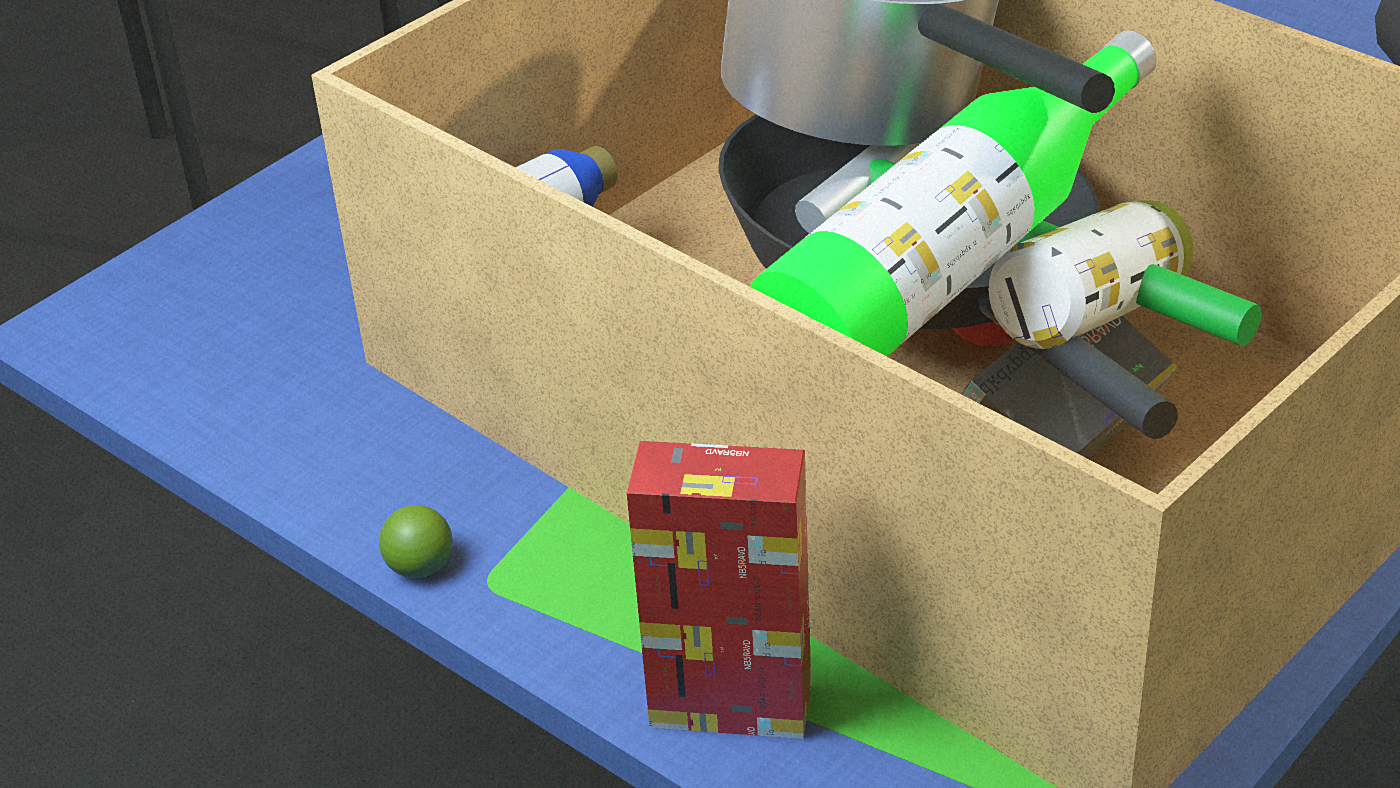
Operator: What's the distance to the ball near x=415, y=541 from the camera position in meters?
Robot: Maybe 1.24 metres.
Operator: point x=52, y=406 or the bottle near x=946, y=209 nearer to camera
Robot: The bottle near x=946, y=209 sits closer.
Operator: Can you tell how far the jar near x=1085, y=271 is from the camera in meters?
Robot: It's about 1.18 metres away.
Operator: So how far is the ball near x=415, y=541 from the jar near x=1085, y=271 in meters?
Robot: Best guess: 0.41 metres.
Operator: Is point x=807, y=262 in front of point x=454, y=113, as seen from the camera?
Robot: yes
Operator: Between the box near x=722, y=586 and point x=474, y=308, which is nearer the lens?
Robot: That would be the box near x=722, y=586.
